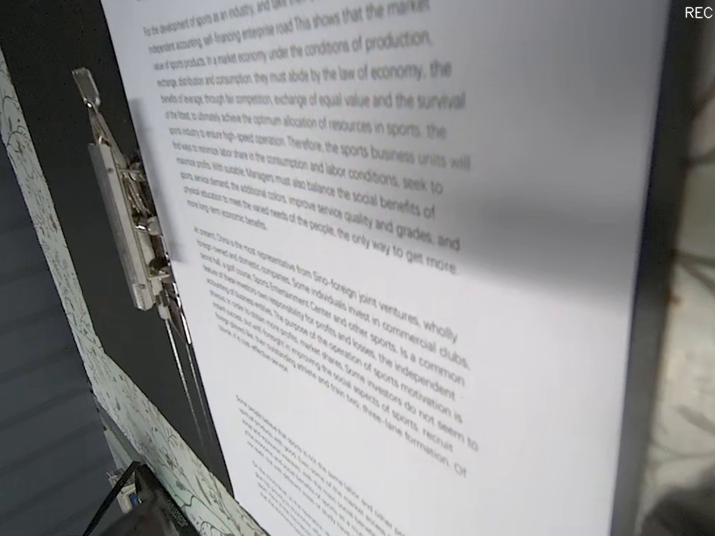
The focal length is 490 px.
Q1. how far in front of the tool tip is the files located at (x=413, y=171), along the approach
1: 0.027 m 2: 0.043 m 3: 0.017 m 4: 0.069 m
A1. 2

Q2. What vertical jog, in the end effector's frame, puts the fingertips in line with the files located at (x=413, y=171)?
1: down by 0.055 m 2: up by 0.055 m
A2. 2

